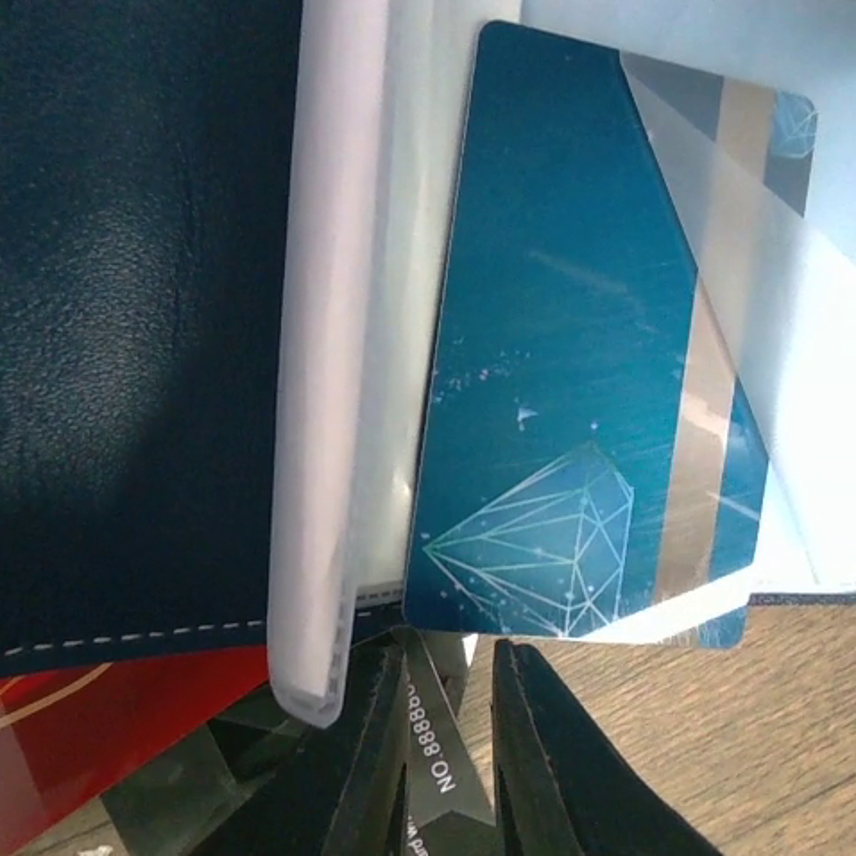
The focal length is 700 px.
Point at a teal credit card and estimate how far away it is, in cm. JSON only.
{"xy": [593, 479], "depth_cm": 10.2}
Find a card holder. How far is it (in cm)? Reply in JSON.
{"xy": [79, 156], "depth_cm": 7.4}
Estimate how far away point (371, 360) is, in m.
0.092
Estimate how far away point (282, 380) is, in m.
0.076
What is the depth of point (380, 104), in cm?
7.4
